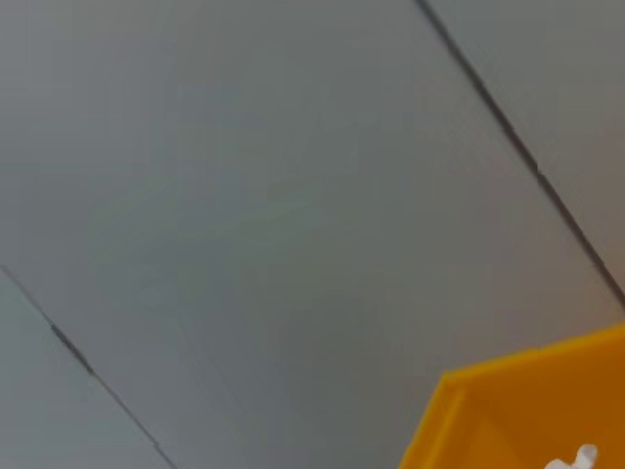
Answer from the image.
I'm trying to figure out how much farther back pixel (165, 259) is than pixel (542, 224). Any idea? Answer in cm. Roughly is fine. Around 13 cm
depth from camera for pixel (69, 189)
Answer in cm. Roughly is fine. Around 56 cm
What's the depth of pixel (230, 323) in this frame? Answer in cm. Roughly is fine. Around 57 cm
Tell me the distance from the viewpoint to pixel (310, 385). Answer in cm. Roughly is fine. Around 56 cm
